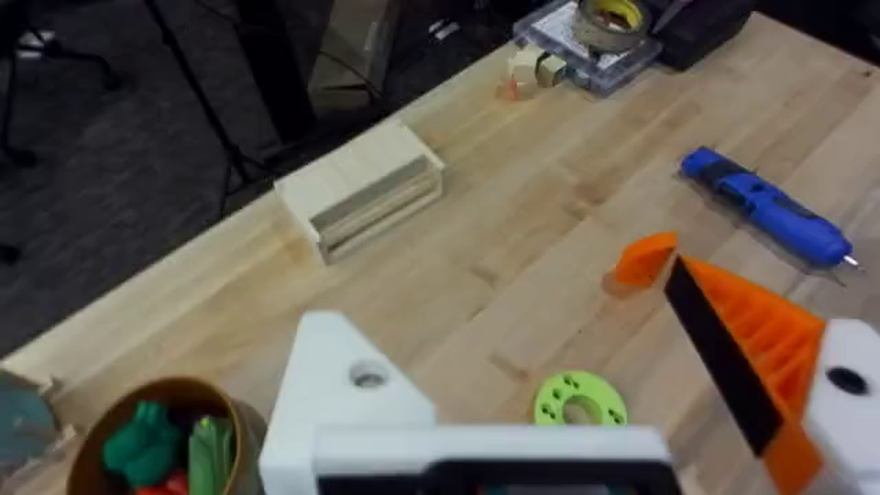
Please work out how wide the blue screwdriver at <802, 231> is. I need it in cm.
4.8 centimetres
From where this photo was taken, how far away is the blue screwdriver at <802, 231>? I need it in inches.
22.1 inches
